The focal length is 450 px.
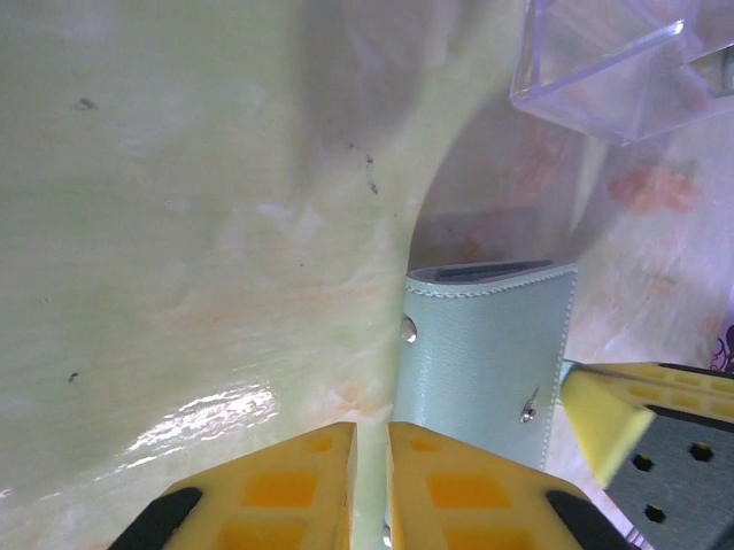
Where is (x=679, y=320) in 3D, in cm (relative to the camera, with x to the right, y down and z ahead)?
(27.5, 4.1, 39.4)

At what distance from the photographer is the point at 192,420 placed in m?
0.099

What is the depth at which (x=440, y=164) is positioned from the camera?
134 millimetres

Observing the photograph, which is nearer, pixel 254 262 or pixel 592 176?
pixel 254 262

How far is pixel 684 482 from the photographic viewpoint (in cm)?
14.2

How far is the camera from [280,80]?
95mm

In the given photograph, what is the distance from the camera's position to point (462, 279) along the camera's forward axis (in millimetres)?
141

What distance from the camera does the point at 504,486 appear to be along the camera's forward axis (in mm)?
66

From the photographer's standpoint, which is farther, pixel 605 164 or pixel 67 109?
pixel 605 164

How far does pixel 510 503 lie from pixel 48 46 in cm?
9.6

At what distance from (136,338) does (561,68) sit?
0.542 ft

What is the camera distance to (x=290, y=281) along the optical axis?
108 mm

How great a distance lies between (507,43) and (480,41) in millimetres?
14

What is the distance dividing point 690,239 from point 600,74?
241 mm

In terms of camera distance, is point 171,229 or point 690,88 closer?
point 171,229

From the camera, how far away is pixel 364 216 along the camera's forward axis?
11.9cm

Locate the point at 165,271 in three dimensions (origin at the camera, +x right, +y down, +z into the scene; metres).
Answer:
(-0.039, -0.001, 0.088)
